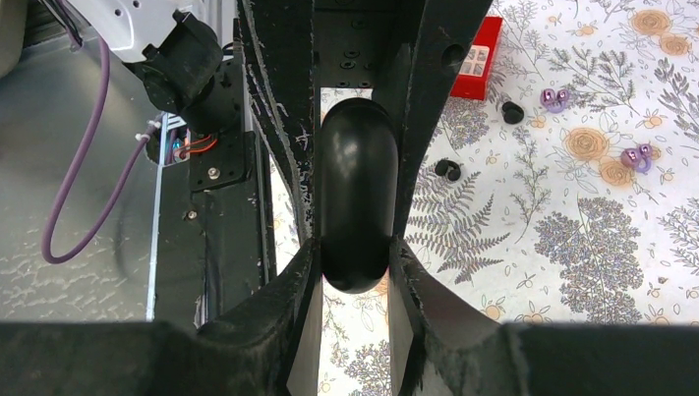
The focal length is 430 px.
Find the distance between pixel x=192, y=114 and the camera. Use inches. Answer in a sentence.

From the viewpoint of this photo, pixel x=192, y=114 is 19.4 in away.

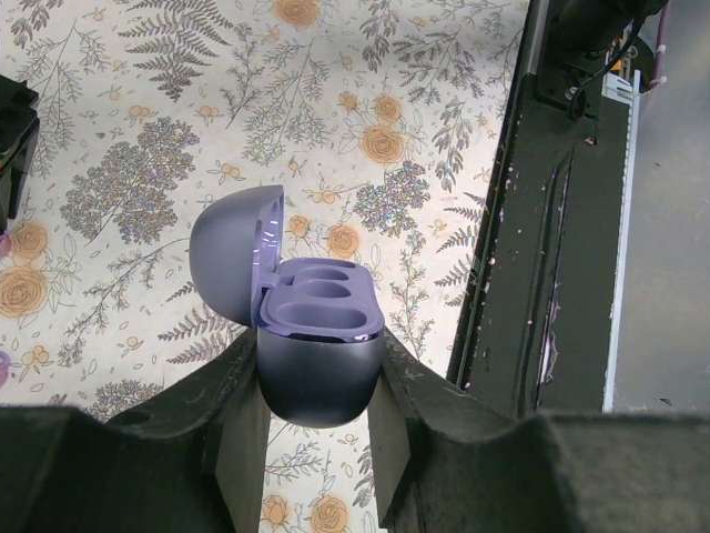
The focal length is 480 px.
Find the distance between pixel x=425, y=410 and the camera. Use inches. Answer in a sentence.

From the viewpoint of this photo, pixel x=425, y=410 is 3.1 in away.

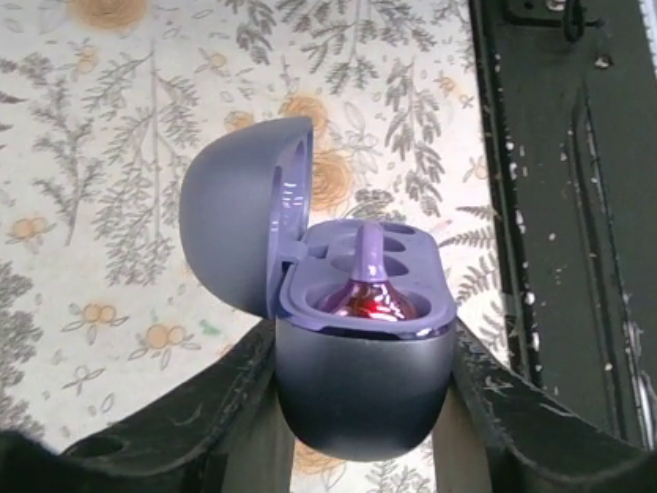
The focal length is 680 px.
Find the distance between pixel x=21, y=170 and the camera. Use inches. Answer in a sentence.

From the viewpoint of this photo, pixel x=21, y=170 is 15.3 in away.

